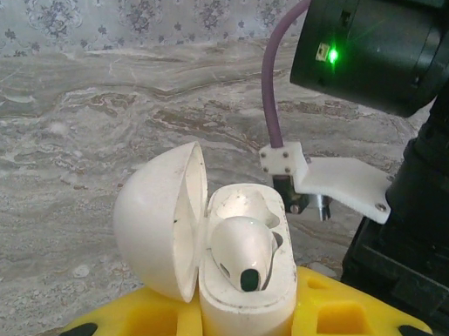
[request] In physical terms, which is narrower: the charging case at (166, 218) or the seated earbud?
[reply] the seated earbud
[request] I'm trying to figure out the layout here. Is the seated earbud on the left or the right of the charging case at (166, 218) in the photo?
[reply] right
